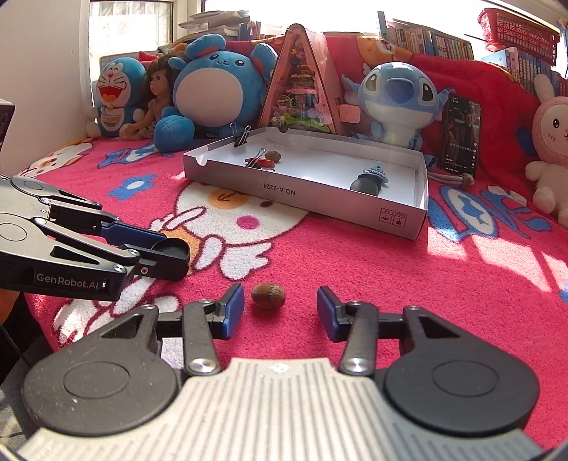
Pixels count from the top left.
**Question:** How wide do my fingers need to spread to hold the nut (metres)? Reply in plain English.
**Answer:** The estimated width of the nut is 0.02 meters.

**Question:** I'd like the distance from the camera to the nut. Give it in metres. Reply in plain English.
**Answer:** The depth of the nut is 0.16 meters.

